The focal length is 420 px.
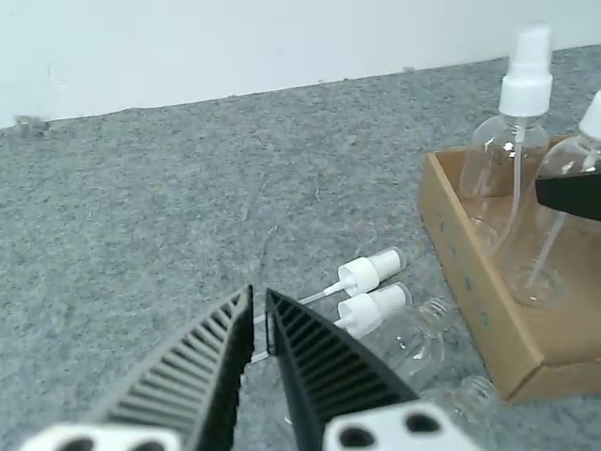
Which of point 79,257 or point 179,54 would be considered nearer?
point 79,257

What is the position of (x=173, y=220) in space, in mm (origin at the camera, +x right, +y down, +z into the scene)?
(-95, -7, 318)

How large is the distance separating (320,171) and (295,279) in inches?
4.34

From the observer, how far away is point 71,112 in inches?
17.69

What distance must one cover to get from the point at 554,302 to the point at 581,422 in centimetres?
7.4

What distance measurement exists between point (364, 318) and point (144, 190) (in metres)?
0.21

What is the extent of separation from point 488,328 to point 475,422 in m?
0.05

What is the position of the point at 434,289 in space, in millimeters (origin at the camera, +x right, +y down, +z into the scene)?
(83, 38, 262)

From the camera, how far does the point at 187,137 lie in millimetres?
385

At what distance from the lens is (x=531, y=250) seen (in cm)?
26.7

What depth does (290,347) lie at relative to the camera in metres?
0.10

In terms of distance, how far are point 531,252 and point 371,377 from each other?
0.719 feet

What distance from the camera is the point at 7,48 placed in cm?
39.4

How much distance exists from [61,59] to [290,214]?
0.939 feet

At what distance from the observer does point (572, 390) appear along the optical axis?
0.21 metres

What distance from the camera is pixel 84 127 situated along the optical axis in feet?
1.32

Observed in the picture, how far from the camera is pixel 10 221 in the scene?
327 millimetres

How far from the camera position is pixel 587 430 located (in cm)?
19.8

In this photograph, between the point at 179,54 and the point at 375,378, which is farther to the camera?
the point at 179,54

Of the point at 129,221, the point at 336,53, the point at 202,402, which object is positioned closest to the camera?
the point at 202,402

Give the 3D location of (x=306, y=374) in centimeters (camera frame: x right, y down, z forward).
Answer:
(0.1, 3.2, 9.4)

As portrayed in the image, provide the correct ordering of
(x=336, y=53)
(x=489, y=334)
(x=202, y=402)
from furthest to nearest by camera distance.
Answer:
(x=336, y=53) → (x=489, y=334) → (x=202, y=402)

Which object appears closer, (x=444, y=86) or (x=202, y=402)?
(x=202, y=402)
